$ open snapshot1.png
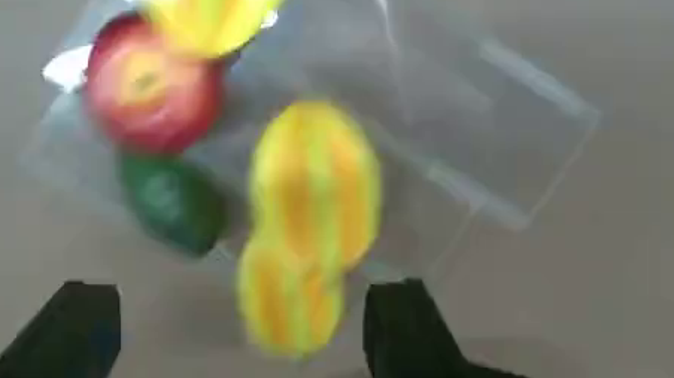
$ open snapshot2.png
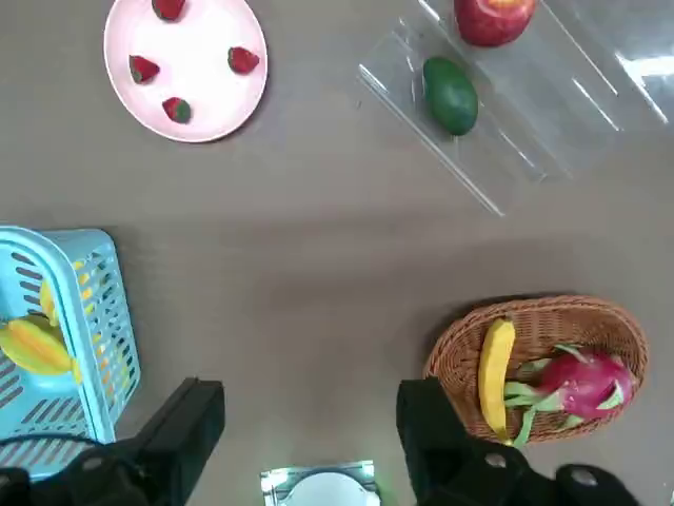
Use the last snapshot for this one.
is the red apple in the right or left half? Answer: right
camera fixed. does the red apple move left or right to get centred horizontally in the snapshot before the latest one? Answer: right
